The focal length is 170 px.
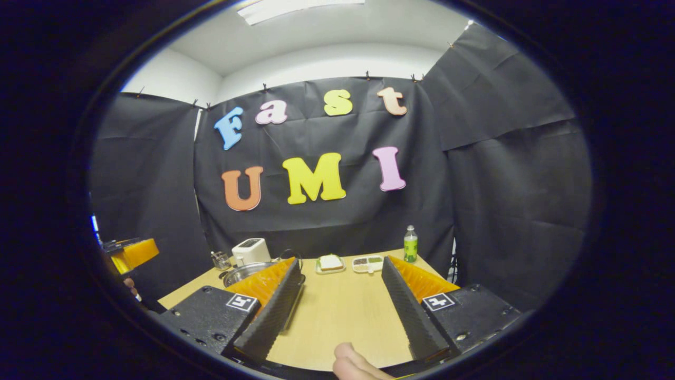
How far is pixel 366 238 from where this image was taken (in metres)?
1.021

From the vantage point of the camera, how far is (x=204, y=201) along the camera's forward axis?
943 millimetres

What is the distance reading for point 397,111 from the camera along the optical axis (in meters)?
1.011

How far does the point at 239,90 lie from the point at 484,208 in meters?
2.024

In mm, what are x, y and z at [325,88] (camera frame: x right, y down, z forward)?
(-102, -888, 1043)

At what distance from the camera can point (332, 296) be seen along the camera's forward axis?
52.6 cm

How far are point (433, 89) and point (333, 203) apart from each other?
46.08 inches

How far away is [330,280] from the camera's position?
651 millimetres

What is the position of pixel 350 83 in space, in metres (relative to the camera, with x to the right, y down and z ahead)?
(0.094, -0.966, 1.048)

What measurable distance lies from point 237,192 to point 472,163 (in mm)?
1438

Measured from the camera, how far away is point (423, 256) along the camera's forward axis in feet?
3.209

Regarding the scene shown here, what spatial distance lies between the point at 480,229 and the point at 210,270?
1.526 meters

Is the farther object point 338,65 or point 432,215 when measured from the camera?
point 338,65

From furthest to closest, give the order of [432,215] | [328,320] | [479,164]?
[432,215]
[479,164]
[328,320]

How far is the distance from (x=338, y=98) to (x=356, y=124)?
0.280 metres

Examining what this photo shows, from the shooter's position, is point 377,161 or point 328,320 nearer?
point 328,320

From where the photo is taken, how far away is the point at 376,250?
1.022m

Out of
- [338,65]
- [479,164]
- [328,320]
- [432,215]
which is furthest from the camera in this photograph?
[338,65]

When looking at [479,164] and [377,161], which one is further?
[377,161]

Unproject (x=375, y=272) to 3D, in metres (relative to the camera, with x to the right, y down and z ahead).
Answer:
(0.163, 0.400, 0.674)

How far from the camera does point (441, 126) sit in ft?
3.029

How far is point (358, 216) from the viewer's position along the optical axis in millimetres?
1013

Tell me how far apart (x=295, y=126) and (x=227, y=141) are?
0.508 m
